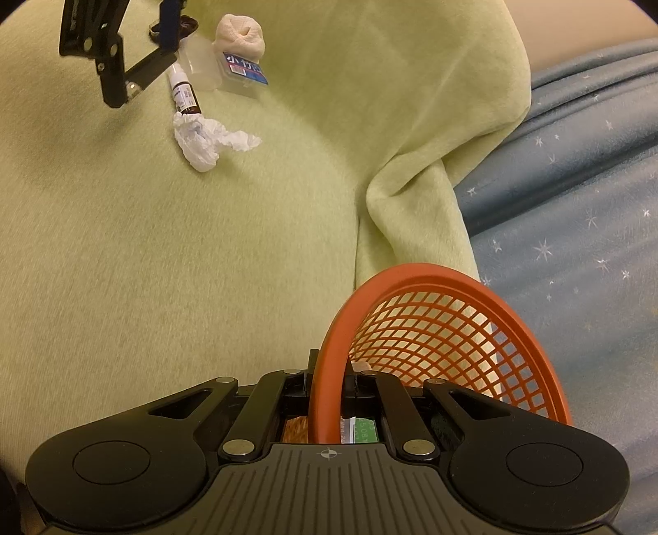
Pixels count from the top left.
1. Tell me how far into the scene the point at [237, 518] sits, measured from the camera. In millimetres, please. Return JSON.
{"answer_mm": 43}
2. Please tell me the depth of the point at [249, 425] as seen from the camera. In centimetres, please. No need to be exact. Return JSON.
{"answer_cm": 7}
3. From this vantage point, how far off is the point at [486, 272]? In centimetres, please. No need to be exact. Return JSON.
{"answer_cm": 56}
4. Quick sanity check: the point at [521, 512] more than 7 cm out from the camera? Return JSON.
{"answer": false}
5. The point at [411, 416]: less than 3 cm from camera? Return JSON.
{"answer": false}
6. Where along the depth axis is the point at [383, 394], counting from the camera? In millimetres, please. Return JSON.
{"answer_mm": 87}
